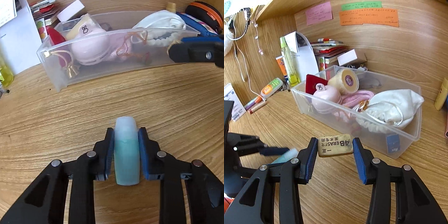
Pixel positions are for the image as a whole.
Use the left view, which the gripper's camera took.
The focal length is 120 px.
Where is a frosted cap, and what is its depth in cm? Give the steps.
Position in the image: (126, 128)
Opposite edges: (114, 128), (136, 127)
Size in pixels = sqrt((136 - 114)**2 + (128 - 127)**2) = 22 px
True size ~ 2.1 cm
Distance = focal length * true size / size in pixels = 120 * 2.1 / 22 = 11.5 cm
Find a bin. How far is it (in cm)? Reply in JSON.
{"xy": [52, 69], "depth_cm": 13.4}
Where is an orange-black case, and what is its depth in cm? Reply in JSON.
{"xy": [207, 14], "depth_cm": 23.1}
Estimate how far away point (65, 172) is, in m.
0.06
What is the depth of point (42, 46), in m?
0.11
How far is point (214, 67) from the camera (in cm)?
20.9
